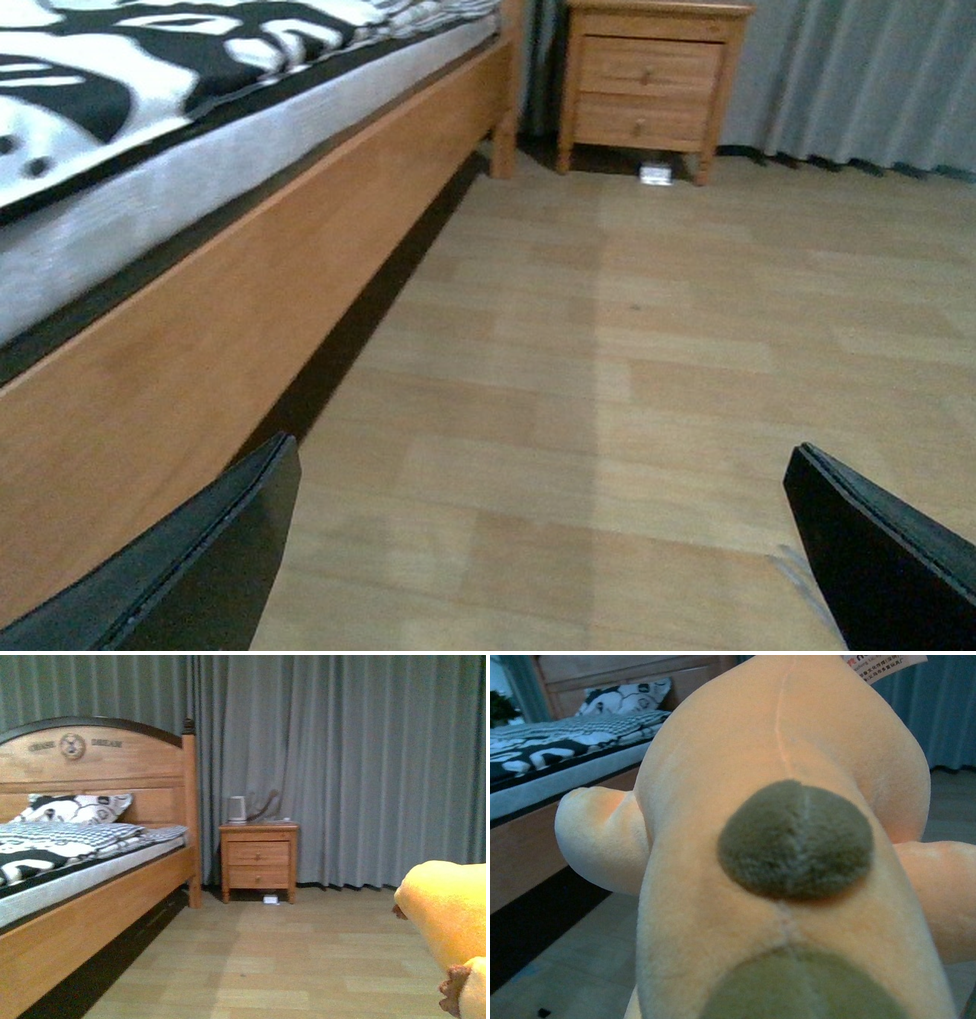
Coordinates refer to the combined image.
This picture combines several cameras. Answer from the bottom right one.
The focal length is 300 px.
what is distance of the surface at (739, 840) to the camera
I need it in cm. I'd say 7.9 centimetres.
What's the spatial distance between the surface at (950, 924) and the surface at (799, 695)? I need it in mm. My estimate is 84 millimetres.
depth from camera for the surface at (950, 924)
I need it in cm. Somewhere near 9.0 centimetres.
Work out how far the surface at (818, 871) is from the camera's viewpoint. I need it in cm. 7.2 centimetres.
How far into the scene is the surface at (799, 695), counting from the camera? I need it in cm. That's 9.5 centimetres.
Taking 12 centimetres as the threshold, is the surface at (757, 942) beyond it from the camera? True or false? False.
